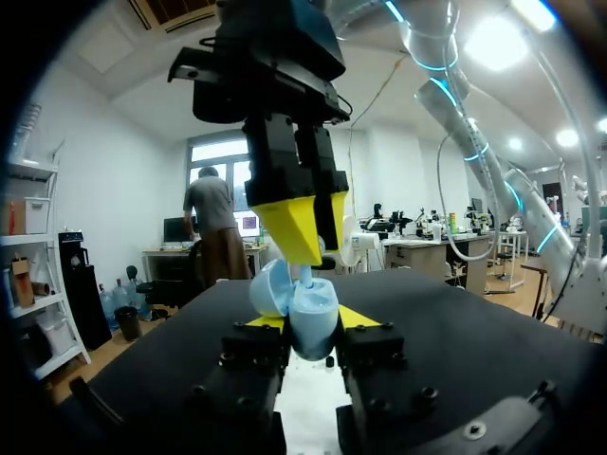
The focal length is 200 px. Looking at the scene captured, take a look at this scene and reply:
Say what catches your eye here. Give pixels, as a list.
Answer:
- small pale earbud (305,275)
- open pale-blue earbud case (286,297)

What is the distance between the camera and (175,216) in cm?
261.9

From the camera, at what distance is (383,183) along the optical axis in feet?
8.82

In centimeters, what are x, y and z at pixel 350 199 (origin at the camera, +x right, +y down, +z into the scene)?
(55.8, -47.2, 287.2)

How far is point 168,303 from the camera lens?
1.20 m

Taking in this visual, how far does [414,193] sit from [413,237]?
120.4 centimetres

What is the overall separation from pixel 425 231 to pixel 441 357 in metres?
2.39

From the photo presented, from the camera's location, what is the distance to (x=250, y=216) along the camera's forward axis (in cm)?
237.3

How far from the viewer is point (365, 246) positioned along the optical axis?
3.779 feet

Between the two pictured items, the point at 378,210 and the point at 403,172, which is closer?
the point at 378,210

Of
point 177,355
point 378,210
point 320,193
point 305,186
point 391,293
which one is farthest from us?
point 378,210

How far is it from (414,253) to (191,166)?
3.40 meters

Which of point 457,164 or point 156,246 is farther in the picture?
point 457,164

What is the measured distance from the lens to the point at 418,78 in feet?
4.98

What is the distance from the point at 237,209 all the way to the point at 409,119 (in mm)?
3026

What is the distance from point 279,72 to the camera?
0.213 ft

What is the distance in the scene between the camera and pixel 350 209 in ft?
9.40

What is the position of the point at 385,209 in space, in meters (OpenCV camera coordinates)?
(1.039, -0.323, 2.697)
